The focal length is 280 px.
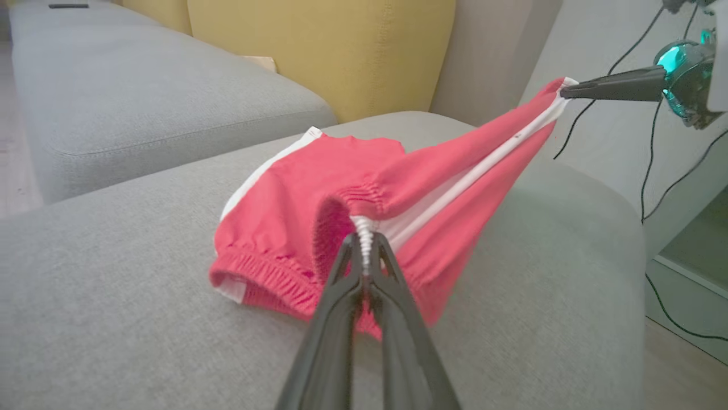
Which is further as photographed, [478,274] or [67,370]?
[478,274]

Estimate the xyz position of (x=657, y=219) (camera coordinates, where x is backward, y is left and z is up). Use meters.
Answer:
(-0.751, -0.836, -0.005)

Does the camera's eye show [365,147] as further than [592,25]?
No

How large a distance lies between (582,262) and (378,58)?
573mm

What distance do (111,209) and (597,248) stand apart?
516mm

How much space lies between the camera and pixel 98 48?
670 mm

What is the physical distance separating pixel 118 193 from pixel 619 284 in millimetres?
531

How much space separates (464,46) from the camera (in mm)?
764

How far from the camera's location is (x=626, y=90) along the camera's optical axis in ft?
0.811

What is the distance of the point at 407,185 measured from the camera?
0.131 meters

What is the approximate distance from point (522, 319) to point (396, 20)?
2.087 ft

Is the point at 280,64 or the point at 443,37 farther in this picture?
the point at 280,64

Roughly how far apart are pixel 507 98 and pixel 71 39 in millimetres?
1277

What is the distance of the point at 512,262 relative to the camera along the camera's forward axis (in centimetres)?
26.4

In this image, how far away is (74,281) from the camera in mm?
179

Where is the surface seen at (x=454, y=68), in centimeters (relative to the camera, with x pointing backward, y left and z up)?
(-80.3, -26.5, 43.5)

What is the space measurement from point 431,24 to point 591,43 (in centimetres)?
49.1

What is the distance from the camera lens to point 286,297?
0.159m

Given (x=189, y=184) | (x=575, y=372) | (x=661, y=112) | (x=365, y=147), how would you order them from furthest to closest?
(x=661, y=112) > (x=365, y=147) > (x=189, y=184) > (x=575, y=372)

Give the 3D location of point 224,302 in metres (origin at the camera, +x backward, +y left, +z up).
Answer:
(-0.181, 0.092, -0.056)

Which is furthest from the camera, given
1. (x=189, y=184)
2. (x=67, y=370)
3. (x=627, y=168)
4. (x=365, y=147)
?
(x=627, y=168)

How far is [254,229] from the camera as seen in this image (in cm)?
19.6

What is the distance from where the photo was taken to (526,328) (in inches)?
8.41
